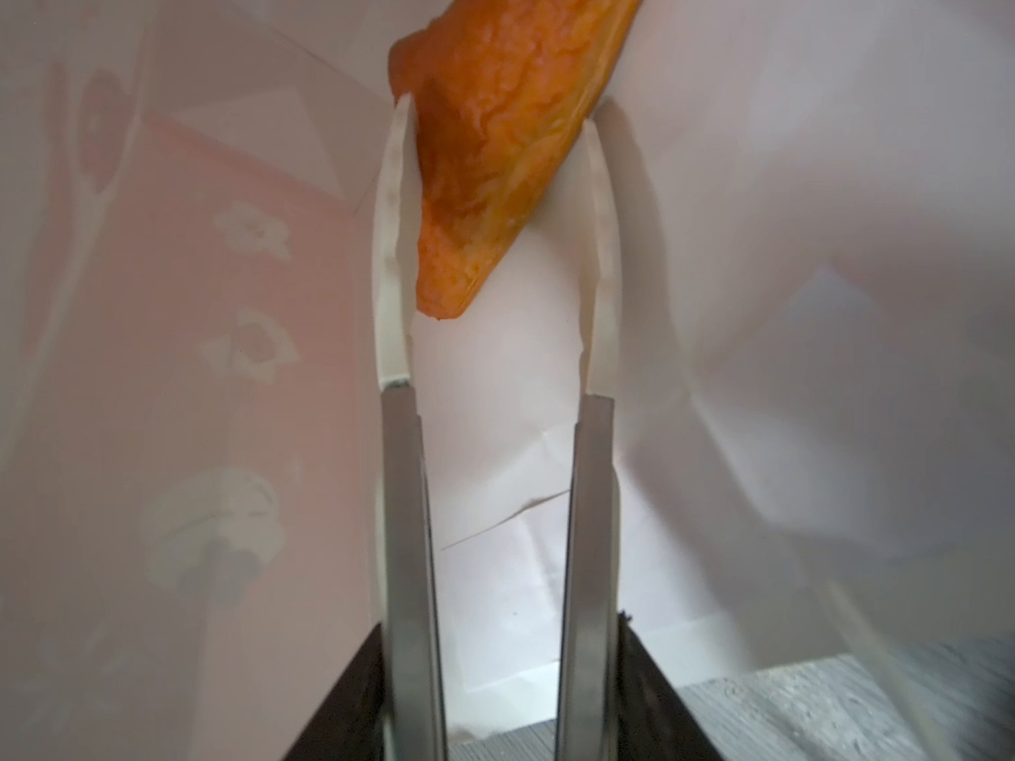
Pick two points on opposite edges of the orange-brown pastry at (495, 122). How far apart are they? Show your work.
True span ~ 6.2 cm
Edges: (389, 62), (563, 160)
Span in pixels = sqrt((563 - 389)**2 + (160 - 62)**2) = 200 px
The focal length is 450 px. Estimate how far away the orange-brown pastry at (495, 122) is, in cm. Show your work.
Distance = focal length * true span / span in pixels = 450 * 6.2 / 200 = 13.9 cm
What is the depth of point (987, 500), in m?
0.105
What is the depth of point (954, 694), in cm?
10.8
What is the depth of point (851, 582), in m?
0.121
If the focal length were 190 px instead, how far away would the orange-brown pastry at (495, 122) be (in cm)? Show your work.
Distance = focal length * true span / span in pixels = 190 * 6.2 / 200 = 5.9 cm
